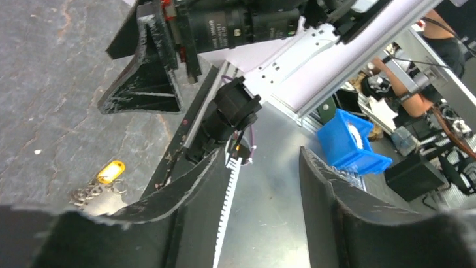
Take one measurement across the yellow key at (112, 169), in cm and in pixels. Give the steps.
True size: about 4.6 cm
Endpoints: (100, 183), (121, 161)
Size in the image = sqrt((121 - 100)^2 + (183 - 161)^2) = 30 px
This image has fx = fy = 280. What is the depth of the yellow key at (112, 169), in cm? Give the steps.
Distance from the camera = focal length * true size / size in the image = 280 * 4.6 / 30 = 42.9 cm
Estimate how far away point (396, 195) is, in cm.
308.4
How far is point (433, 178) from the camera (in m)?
2.957
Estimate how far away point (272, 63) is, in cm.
51.8
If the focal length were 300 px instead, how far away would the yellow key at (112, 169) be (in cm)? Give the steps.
Distance from the camera = focal length * true size / size in the image = 300 * 4.6 / 30 = 46.0 cm
